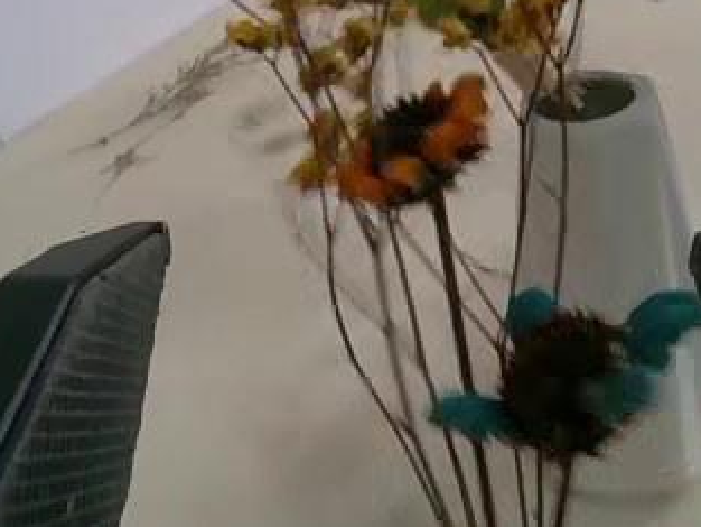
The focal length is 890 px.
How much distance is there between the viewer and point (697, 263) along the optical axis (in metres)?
0.109

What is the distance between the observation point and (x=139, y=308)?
0.095m

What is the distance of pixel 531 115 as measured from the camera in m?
0.268

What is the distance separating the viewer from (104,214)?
24.15 inches

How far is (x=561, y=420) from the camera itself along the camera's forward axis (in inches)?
6.44

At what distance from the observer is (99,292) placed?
8.2cm

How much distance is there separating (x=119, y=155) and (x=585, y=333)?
578 mm

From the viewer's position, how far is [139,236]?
9.7 cm

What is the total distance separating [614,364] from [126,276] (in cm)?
10.1

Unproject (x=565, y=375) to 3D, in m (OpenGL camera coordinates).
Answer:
(0.039, -0.020, -0.162)

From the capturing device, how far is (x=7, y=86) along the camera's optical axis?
2.526 ft

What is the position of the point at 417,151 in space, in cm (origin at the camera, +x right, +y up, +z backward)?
(1.3, 2.2, -17.0)

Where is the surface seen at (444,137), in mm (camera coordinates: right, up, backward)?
(18, 24, -167)

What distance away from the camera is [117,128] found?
73.9 cm
